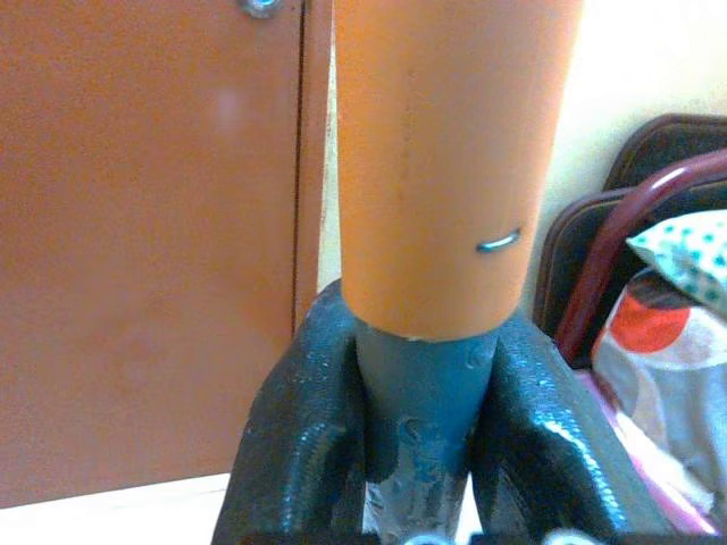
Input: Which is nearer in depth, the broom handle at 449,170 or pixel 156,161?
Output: the broom handle at 449,170
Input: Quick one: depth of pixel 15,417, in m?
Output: approx. 0.738 metres
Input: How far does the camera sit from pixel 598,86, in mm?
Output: approx. 748 millimetres
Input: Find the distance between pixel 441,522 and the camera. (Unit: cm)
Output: approx. 8.3 centimetres
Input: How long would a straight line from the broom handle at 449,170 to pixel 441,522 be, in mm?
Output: approx. 64 millimetres
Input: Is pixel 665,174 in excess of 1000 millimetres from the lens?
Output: nope
